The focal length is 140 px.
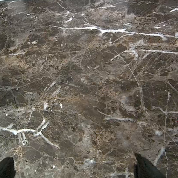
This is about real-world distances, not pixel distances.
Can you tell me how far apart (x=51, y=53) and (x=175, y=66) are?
0.258 m

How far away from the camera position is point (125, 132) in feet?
0.826

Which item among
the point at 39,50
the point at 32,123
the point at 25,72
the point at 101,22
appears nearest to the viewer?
the point at 32,123

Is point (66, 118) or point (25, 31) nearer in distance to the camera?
point (66, 118)

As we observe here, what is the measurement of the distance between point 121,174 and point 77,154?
71 mm

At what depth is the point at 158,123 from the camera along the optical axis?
0.255 m

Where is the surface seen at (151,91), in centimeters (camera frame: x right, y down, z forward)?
(11.1, 0.3, 27.9)

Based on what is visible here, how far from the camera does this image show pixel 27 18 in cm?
38.6

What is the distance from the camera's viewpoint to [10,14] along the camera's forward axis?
0.399 metres

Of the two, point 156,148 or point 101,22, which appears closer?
point 156,148

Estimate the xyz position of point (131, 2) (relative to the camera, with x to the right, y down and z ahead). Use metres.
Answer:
(0.108, -0.212, 0.380)

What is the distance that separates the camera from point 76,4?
395 millimetres

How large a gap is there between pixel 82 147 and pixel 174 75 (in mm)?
211

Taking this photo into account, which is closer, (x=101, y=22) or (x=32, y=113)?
(x=32, y=113)

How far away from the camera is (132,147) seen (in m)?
0.242

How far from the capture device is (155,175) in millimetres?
81

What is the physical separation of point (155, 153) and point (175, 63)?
16.4cm

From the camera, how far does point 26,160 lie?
23.9cm

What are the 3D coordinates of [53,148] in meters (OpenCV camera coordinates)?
(-0.062, 0.094, 0.245)

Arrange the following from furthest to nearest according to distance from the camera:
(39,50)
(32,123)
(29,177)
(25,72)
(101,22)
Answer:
(101,22), (39,50), (25,72), (32,123), (29,177)

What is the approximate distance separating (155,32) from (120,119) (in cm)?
20.6

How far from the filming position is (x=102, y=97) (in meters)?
0.279

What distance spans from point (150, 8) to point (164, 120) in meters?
0.256
